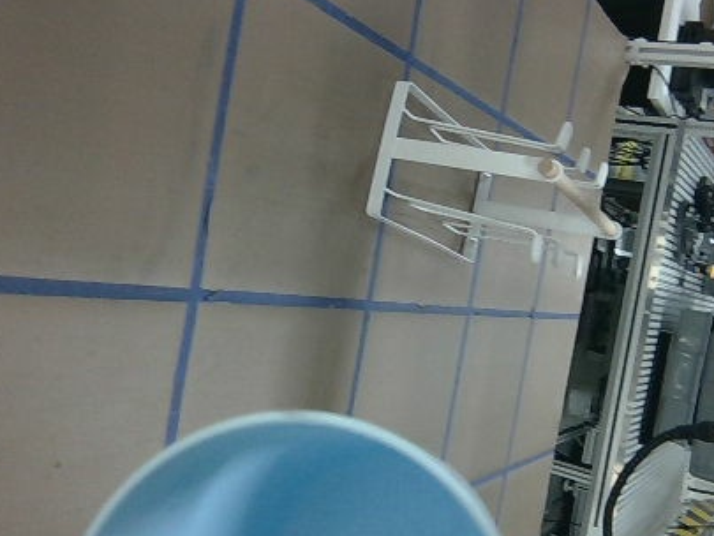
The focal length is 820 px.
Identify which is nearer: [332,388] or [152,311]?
[152,311]

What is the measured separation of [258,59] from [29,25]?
13.9cm

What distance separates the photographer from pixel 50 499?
0.460 metres

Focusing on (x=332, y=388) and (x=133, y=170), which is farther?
(x=332, y=388)

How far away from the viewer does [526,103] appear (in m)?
0.764

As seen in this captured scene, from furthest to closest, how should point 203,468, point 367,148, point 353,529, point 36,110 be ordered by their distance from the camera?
point 367,148, point 36,110, point 353,529, point 203,468

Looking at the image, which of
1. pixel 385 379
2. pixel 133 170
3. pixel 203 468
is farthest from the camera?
pixel 385 379

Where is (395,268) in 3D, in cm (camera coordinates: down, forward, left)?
(0.1, 64.5, -3.1)

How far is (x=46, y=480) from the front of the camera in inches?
17.98

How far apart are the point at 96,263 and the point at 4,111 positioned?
9.0 cm

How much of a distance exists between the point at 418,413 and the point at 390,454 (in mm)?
522

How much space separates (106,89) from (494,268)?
1.378 feet

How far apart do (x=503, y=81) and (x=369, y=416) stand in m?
0.319

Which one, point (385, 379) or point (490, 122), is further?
point (490, 122)

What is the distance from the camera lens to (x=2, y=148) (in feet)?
1.358

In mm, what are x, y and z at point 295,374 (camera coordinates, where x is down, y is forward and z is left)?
(75, 580, 43)

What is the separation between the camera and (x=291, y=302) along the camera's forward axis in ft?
1.859

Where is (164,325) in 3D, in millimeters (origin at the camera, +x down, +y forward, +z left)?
(34, 496, 112)

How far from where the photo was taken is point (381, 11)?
58.8cm

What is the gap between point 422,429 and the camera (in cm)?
71.3

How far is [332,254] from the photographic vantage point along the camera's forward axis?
58.8cm

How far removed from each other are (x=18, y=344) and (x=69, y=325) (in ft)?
0.092

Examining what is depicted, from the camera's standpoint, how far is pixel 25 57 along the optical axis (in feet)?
1.361
